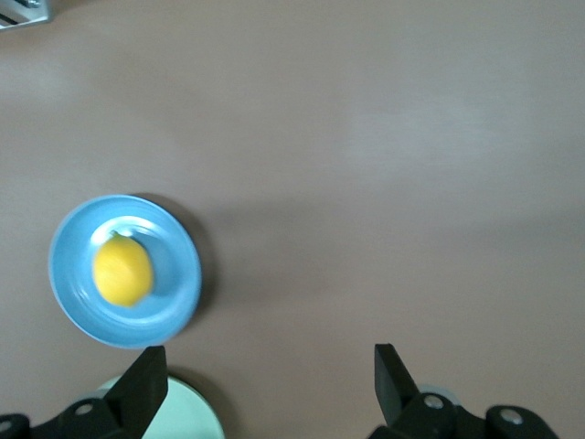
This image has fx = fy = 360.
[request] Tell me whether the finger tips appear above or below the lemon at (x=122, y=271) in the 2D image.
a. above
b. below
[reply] b. below
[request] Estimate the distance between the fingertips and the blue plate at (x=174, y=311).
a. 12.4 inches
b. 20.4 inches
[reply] a. 12.4 inches
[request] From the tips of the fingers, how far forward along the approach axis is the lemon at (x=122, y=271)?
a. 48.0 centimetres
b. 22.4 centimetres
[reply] b. 22.4 centimetres
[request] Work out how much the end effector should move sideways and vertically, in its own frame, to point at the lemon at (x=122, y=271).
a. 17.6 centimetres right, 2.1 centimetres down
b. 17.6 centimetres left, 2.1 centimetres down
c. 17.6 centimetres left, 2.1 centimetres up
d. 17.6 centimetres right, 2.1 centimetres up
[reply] b. 17.6 centimetres left, 2.1 centimetres down
